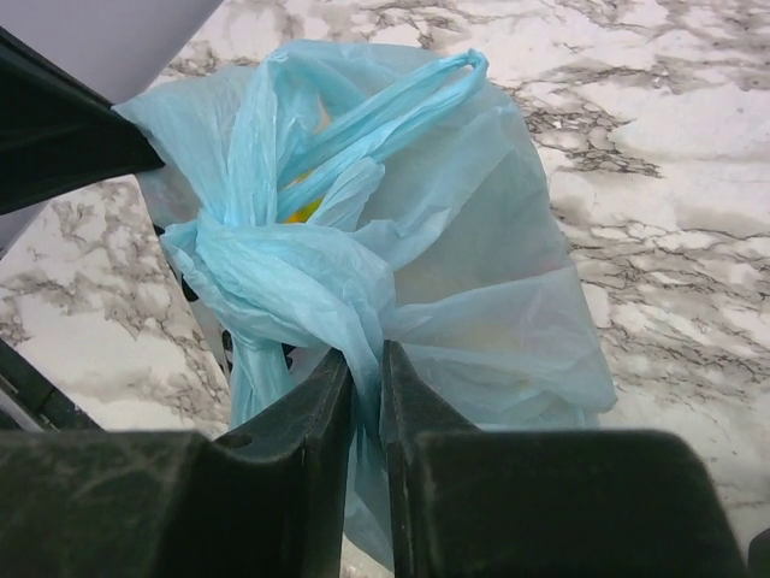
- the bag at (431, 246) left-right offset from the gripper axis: 1in to the right
